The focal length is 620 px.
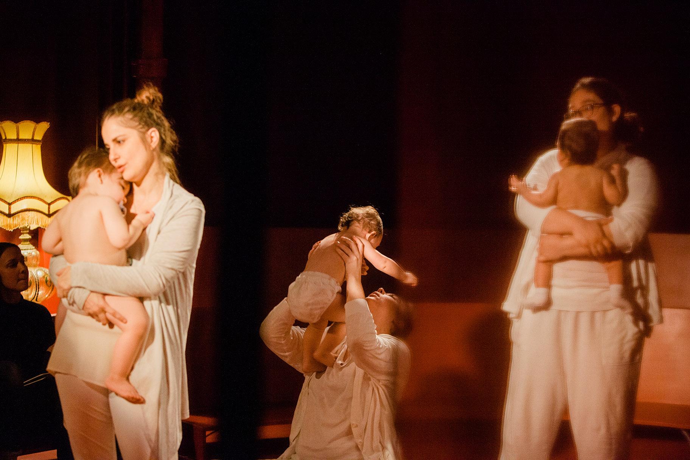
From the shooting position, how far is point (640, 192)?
2180 mm

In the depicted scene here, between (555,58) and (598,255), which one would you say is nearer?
(598,255)

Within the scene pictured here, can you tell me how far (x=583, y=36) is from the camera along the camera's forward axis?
2.70 metres

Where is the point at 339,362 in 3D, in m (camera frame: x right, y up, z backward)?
(-0.02, -0.58, -2.73)

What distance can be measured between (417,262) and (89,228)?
1.67 m

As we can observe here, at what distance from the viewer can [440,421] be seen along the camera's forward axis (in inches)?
126

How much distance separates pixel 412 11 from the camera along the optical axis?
3.07 metres

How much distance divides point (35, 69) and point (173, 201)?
1.27 metres

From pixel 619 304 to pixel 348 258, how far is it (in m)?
1.05

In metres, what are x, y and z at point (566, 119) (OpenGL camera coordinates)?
(0.82, 0.41, -2.32)

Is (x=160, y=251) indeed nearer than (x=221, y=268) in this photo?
Yes

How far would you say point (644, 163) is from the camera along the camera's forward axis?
2.20 metres

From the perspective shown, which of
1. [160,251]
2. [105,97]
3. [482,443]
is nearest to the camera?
[160,251]

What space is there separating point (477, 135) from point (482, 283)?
75 cm

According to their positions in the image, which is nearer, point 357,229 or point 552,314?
point 552,314

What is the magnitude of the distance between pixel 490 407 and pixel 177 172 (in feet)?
6.40

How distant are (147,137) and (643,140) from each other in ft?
6.19

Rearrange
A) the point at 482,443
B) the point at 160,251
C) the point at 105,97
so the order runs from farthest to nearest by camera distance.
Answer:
1. the point at 482,443
2. the point at 105,97
3. the point at 160,251

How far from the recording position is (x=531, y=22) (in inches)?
110

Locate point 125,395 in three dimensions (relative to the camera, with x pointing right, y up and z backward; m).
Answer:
(-0.73, -0.55, -2.08)

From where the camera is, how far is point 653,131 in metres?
2.54

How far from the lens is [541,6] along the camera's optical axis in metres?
2.77

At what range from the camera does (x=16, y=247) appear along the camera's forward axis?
2416 mm
